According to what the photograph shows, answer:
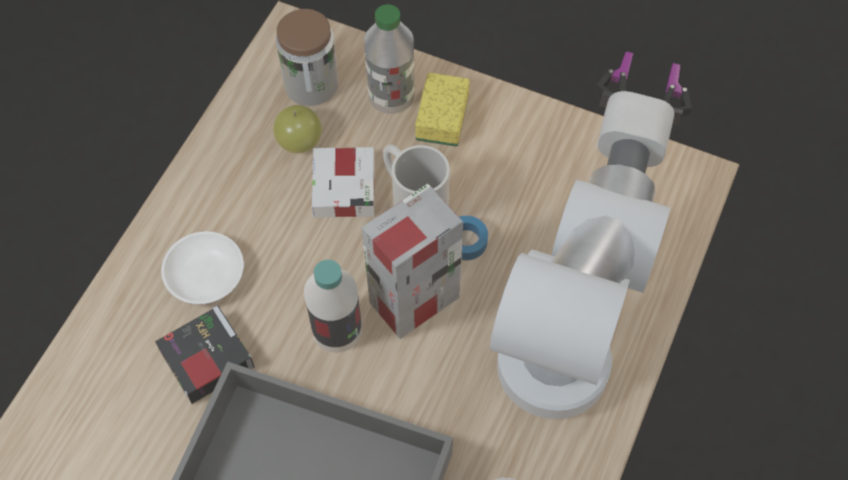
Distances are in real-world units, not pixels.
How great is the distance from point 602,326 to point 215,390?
456 millimetres

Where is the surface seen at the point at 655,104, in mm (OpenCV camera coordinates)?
(267, -156, 1329)

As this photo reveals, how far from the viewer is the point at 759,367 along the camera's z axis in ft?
7.321

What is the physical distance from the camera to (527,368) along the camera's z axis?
50.81 inches

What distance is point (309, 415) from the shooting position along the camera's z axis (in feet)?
4.274

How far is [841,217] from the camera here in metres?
2.395

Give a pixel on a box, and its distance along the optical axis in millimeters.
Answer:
(413, 260), 1210 millimeters

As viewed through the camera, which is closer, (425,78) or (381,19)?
(381,19)

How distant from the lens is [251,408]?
130.7cm

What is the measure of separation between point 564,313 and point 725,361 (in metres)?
1.282

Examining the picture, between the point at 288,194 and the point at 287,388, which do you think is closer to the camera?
the point at 287,388

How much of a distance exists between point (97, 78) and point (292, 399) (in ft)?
4.967

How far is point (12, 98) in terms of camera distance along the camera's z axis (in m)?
2.556

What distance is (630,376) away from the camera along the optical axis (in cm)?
132.7

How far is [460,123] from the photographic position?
4.801 ft

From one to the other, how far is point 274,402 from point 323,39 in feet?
1.470

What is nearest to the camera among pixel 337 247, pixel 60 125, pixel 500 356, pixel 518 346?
pixel 518 346

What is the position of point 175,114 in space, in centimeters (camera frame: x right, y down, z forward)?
(-54.5, -27.5, 253.2)
